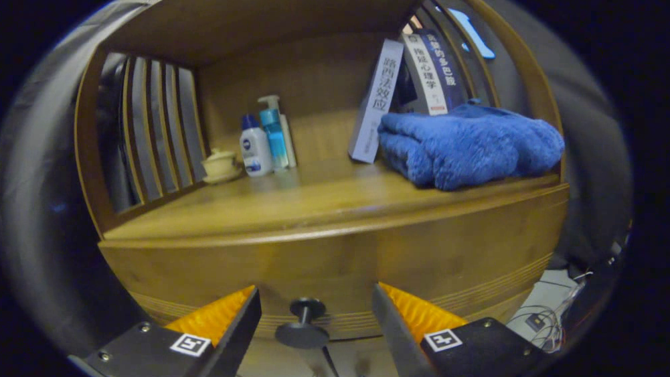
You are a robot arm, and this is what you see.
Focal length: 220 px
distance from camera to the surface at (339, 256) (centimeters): 13.3
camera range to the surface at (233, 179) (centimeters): 41.4
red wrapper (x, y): Not in frame.
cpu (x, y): Can't see any cpu.
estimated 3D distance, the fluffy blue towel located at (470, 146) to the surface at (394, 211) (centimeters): 7.6
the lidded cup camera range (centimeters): 38.1
